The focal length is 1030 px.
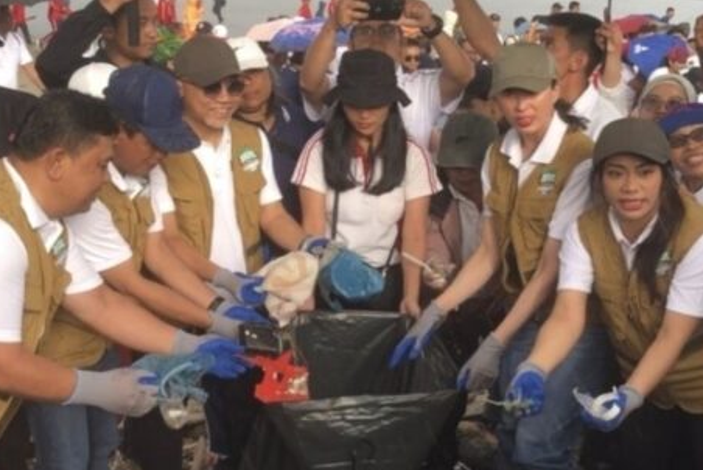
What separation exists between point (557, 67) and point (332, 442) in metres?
1.71

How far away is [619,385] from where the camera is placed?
11.3 ft

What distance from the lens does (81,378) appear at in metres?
2.82

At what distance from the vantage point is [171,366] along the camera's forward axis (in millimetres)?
3063

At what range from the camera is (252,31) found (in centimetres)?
985

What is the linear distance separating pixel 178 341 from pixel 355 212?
982 mm

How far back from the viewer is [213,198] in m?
3.81

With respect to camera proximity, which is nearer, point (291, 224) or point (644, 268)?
point (644, 268)

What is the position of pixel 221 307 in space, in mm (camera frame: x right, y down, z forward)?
(-452, 252, 3589)

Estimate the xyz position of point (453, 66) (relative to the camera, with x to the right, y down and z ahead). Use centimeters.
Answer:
(43, -71, 438)

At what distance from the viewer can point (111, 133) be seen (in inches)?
107

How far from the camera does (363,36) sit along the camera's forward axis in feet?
14.6

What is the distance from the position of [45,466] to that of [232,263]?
1.05 metres

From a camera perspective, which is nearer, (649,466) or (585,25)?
(649,466)

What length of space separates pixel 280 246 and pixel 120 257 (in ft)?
2.81

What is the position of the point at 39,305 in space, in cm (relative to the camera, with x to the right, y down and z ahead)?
(-80, 18, 265)

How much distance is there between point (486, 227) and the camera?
3723mm

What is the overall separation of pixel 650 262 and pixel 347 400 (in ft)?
3.25

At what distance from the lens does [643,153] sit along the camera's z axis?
2.96 m

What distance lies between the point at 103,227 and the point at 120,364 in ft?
2.02

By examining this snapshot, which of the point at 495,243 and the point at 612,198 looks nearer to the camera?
the point at 612,198
